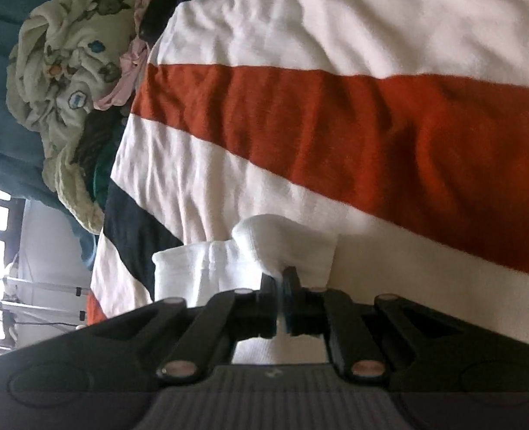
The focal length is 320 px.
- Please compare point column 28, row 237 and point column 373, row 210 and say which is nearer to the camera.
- Point column 373, row 210
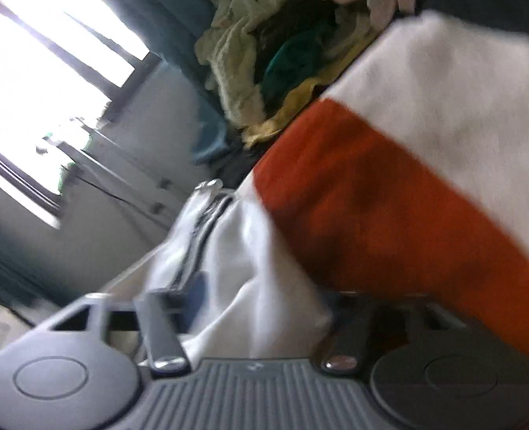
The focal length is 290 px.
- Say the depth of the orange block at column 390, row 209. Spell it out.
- Fifteen centimetres
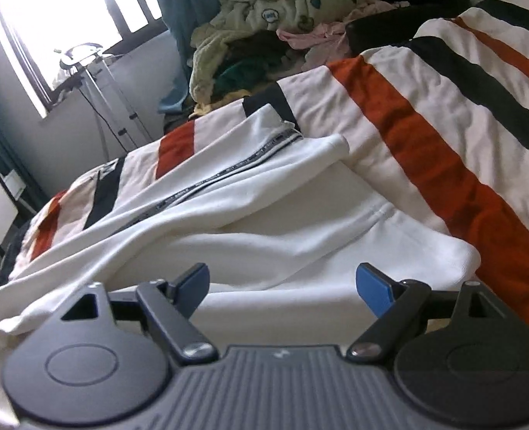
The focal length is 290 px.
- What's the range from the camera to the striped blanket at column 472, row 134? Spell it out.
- Thirty-three centimetres
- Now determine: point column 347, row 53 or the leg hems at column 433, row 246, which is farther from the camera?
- Point column 347, row 53
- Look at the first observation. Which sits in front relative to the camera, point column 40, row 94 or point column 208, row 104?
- Point column 208, row 104
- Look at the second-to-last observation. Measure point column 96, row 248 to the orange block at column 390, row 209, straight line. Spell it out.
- One hundred sixty-five centimetres
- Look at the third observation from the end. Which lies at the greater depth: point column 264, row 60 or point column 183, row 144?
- Point column 183, row 144
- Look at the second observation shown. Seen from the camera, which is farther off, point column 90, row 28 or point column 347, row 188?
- Point column 90, row 28
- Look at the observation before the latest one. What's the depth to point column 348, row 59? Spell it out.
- Seventy-five centimetres
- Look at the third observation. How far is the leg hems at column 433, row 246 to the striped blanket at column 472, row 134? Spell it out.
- Twenty-three centimetres
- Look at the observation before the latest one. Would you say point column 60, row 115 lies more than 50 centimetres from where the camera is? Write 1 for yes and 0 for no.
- 1
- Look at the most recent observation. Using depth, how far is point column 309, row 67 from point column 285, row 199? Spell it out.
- Ninety-five centimetres
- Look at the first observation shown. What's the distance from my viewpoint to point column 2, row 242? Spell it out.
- One hundred thirty-seven centimetres
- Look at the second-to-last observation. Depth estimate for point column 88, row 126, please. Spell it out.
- One hundred twelve centimetres
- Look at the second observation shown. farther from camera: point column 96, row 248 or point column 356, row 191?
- Point column 96, row 248
